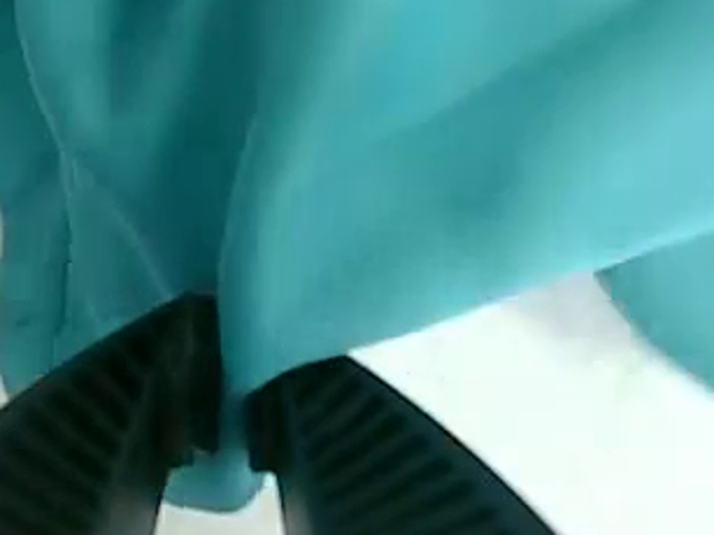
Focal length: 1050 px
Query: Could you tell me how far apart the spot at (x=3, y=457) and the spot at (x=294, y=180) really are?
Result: about 0.051 meters
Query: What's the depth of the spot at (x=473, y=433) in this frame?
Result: about 0.220 meters
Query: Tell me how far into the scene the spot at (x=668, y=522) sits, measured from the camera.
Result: about 0.227 meters
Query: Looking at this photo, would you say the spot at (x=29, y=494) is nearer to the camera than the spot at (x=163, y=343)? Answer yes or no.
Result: yes
